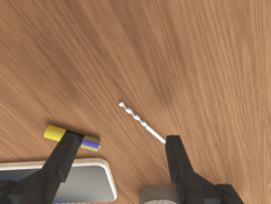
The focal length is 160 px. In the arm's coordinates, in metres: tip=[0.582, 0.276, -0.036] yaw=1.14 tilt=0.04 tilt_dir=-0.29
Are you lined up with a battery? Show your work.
Battery: pixel (82, 138)
Spot straight below the gripper: (124, 118)
Error right in the picture ≈ -0.035 m
Error up in the picture ≈ -0.016 m
Picture right, in the arm's axes = (cos(yaw), sin(yaw)) = (cos(1.14), sin(1.14)) = (0.418, 0.909)
Picture up, in the arm's axes = (-sin(yaw), cos(yaw)) = (-0.909, 0.418)
Move = error right * picture right + error up * picture up = -0.035 * (0.418, 0.909) + (-0.016) * (-0.909, 0.418) = (0.000, -0.039) m
Goal = tip + move = (0.582, 0.276) + (0.000, -0.039) = (0.582, 0.237) m
Length of the move = sqrt(0.000^2 + (-0.039)^2) = 0.039 m
Lined up (within 0.02 m)? 0.039 >= 0.02, so no
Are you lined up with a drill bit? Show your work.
Drill bit: pixel (143, 123)
Spot straight below the gripper: (124, 118)
Error right in the picture ≈ 0.016 m
Error up in the picture ≈ -0.003 m
Picture right, in the arm's axes = (cos(yaw), sin(yaw)) = (cos(1.14), sin(1.14)) = (0.418, 0.909)
Picture up, in the arm's axes = (-sin(yaw), cos(yaw)) = (-0.909, 0.418)
Move = error right * picture right + error up * picture up = 0.016 * (0.418, 0.909) + (-0.003) * (-0.909, 0.418) = (0.009, 0.013) m
Goal = tip + move = (0.582, 0.276) + (0.009, 0.013) = (0.591, 0.289) m
Length of the move = sqrt(0.009^2 + 0.013^2) = 0.016 m
Lined up (within 0.02 m)? 0.016 < 0.02, so yes
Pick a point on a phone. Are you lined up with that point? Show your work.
Phone: pixel (79, 182)
Spot straight below the gripper: (124, 118)
Error right in the picture ≈ -0.049 m
Error up in the picture ≈ -0.081 m
Picture right, in the arm's axes = (cos(yaw), sin(yaw)) = (cos(1.14), sin(1.14)) = (0.418, 0.909)
Picture up, in the arm's axes = (-sin(yaw), cos(yaw)) = (-0.909, 0.418)
Move = error right * picture right + error up * picture up = -0.049 * (0.418, 0.909) + (-0.081) * (-0.909, 0.418) = (0.053, -0.078) m
Goal = tip + move = (0.582, 0.276) + (0.053, -0.078) = (0.635, 0.198) m
Length of the move = sqrt(0.053^2 + (-0.078)^2) = 0.094 m
Lined up (within 0.02 m)? 0.094 >= 0.02, so no
